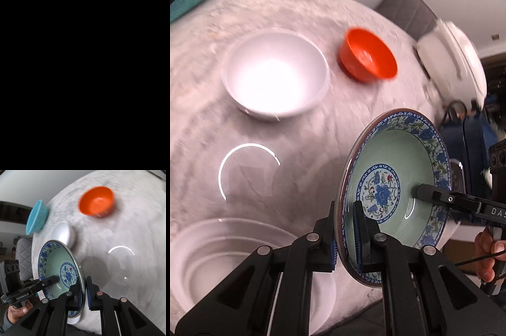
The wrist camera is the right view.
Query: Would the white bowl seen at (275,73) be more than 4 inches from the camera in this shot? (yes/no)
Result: Yes
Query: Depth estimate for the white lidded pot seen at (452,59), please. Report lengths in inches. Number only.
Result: 11.4
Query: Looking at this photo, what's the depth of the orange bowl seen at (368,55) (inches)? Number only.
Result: 9.8
